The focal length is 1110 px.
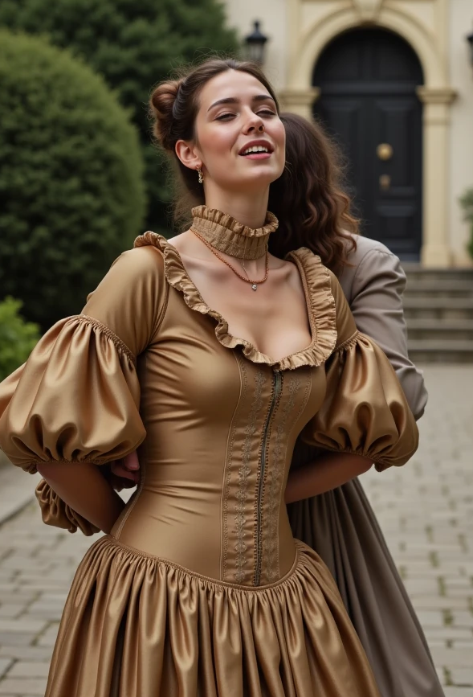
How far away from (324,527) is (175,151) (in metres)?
0.90

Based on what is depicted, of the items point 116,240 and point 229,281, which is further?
point 116,240

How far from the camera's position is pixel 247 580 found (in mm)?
2157

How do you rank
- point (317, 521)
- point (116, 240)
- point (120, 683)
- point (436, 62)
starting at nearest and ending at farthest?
1. point (120, 683)
2. point (317, 521)
3. point (116, 240)
4. point (436, 62)

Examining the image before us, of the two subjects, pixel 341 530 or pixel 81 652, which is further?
pixel 341 530

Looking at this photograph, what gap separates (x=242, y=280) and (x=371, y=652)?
35.2 inches

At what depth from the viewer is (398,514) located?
6.30m

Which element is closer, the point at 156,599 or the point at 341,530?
the point at 156,599

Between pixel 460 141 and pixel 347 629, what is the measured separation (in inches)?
560

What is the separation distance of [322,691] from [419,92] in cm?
1430

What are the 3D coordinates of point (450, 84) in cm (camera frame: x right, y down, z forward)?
(300, -371, 1573)

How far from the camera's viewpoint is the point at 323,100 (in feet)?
53.0

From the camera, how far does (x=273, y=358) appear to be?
2166 millimetres

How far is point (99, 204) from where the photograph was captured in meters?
10.2

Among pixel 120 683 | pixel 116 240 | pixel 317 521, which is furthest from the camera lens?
pixel 116 240

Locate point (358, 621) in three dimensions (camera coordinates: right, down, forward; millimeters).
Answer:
(273, 611, 2478)

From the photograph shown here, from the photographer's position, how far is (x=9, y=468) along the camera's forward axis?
24.8ft

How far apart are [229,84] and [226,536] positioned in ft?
2.90

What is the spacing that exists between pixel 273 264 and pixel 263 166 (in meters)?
0.26

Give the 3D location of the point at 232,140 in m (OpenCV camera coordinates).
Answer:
(-0.01, -0.40, 2.16)

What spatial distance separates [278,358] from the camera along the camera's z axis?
2.17 metres

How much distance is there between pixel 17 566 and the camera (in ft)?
17.3

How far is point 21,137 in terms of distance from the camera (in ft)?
33.1
